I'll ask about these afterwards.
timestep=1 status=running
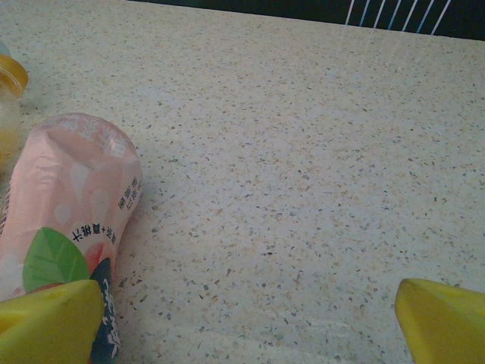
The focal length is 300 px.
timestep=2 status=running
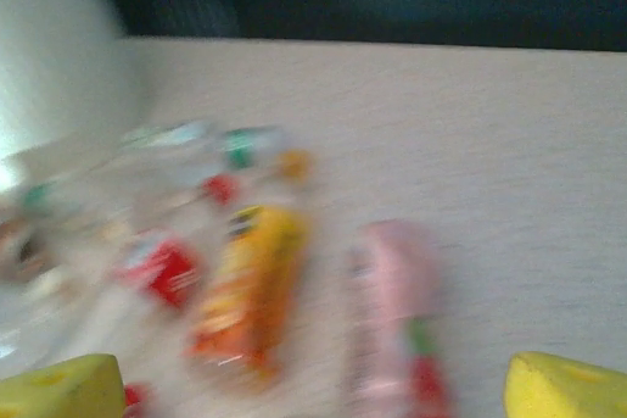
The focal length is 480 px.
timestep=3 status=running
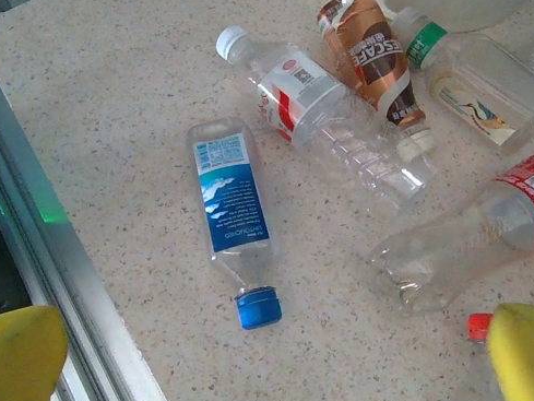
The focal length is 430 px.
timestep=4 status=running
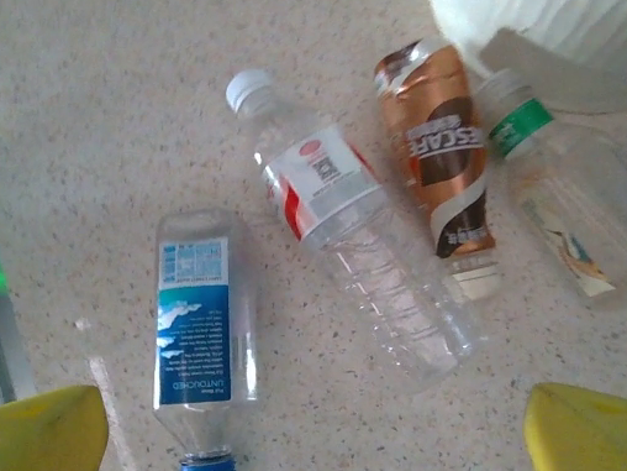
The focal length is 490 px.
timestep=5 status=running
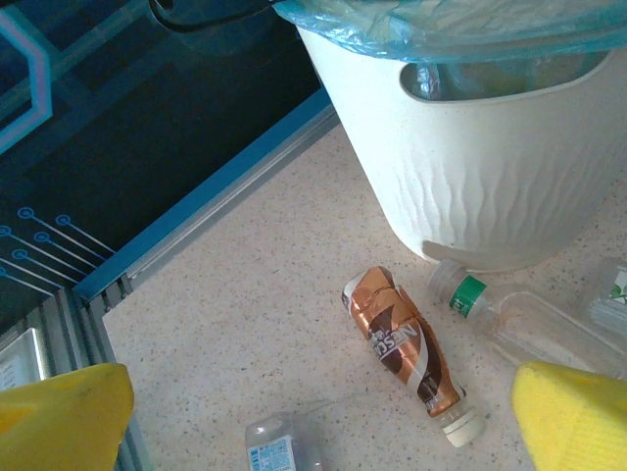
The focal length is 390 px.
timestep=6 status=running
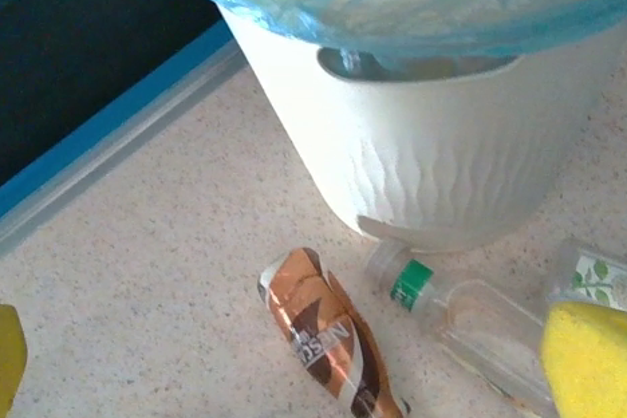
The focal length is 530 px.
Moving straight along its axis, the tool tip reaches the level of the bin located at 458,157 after 19.0 cm.
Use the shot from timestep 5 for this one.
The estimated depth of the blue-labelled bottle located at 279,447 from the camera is 32.1 cm.
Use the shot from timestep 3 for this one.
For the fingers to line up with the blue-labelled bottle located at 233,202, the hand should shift 2.9 cm to the left.
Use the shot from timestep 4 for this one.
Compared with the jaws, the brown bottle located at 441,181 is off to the right.
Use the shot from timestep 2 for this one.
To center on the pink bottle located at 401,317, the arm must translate right.
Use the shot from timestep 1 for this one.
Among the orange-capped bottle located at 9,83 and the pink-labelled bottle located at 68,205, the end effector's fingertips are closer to the pink-labelled bottle.
